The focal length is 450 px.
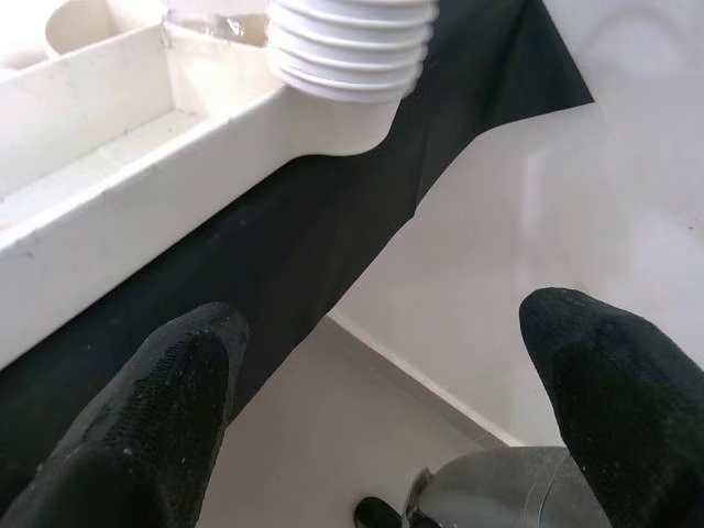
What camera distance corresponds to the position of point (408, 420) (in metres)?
0.877

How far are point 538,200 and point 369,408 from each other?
0.533m

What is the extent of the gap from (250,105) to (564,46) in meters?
0.366

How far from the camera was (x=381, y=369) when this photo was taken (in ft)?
3.011

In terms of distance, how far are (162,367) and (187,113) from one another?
251mm

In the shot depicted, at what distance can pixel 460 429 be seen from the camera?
878 millimetres

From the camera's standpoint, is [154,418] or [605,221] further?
[605,221]

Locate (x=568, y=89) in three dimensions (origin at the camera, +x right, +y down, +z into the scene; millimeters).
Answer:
(202, -166, 428)

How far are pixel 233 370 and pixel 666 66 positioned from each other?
0.468 metres

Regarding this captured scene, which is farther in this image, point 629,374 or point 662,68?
point 662,68

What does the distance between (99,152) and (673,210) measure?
1.661 feet

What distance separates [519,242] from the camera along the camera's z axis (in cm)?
57.8

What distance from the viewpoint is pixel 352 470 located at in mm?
825

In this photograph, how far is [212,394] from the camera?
0.080 m

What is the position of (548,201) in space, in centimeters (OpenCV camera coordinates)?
(22.4, -7.1, 52.6)

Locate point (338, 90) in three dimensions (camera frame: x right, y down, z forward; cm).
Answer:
(-0.7, -6.5, 17.0)

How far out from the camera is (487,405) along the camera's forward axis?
2.678 ft

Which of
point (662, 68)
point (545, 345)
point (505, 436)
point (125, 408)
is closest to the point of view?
point (125, 408)

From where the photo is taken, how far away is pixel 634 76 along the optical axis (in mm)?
411

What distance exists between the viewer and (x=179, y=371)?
7.1 cm

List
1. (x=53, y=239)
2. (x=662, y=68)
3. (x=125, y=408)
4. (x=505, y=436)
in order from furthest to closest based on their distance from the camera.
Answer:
1. (x=505, y=436)
2. (x=662, y=68)
3. (x=53, y=239)
4. (x=125, y=408)

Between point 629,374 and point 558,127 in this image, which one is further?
point 558,127

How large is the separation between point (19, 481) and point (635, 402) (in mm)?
91
